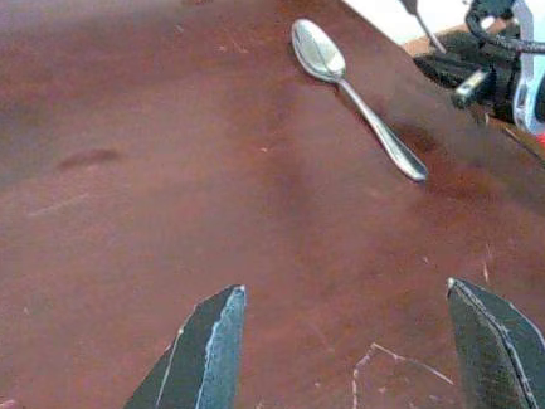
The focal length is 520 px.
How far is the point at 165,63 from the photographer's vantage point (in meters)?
0.406

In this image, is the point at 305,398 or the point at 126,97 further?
the point at 126,97

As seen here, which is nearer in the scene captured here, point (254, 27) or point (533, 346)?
point (533, 346)

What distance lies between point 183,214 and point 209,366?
0.727 ft

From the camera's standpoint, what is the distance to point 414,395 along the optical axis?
0.237m

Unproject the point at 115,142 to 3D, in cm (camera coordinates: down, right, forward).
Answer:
(-3.9, -10.0, 33.3)

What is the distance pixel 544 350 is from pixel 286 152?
0.278 meters

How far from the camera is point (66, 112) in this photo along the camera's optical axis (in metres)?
0.348

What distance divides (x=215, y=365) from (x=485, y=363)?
47 mm

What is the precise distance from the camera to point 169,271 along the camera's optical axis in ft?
0.884

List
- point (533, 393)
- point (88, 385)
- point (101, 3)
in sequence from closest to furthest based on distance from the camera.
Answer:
1. point (533, 393)
2. point (88, 385)
3. point (101, 3)

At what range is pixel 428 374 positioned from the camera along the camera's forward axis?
24.6 cm

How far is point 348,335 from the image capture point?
10.09 inches

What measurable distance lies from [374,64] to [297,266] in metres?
0.237

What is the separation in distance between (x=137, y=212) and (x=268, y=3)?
0.293 metres

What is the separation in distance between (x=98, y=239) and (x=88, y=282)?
0.028m

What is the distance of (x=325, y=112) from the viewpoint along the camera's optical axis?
0.389 metres

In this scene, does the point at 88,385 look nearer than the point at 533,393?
No

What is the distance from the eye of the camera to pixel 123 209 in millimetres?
296

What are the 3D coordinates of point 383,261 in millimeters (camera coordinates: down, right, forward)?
(33, 65, 294)

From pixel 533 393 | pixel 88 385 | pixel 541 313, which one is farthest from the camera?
pixel 541 313

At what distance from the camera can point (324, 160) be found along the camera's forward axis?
0.350 metres

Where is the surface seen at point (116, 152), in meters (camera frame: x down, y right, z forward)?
(-0.032, -0.097, 0.328)
